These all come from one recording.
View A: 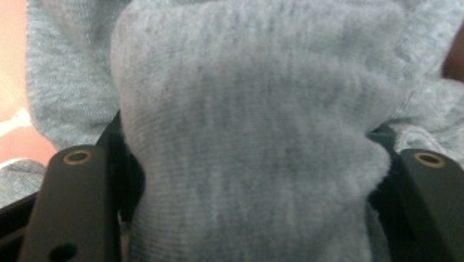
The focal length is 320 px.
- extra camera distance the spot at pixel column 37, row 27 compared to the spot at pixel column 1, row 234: 2.8 cm
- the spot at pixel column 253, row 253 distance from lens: 6.6 cm
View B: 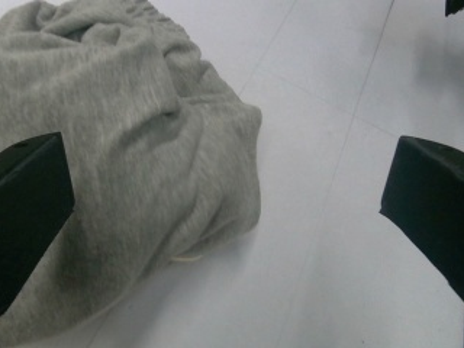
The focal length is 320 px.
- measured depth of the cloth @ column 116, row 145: 10.2 cm
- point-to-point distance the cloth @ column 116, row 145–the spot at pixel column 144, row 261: 4.8 cm
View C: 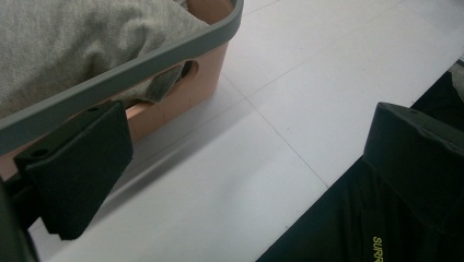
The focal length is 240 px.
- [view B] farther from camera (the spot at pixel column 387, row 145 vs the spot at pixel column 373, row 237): the spot at pixel column 387, row 145
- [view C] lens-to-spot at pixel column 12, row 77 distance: 11.3 cm
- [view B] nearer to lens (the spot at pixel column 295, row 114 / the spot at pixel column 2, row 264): the spot at pixel column 2, row 264
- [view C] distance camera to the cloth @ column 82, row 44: 12.3 cm
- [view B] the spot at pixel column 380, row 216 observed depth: 23.6 cm
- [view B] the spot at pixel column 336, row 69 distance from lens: 29.6 cm
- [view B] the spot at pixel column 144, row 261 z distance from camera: 12.1 cm
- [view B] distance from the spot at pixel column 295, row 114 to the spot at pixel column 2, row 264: 23.2 cm
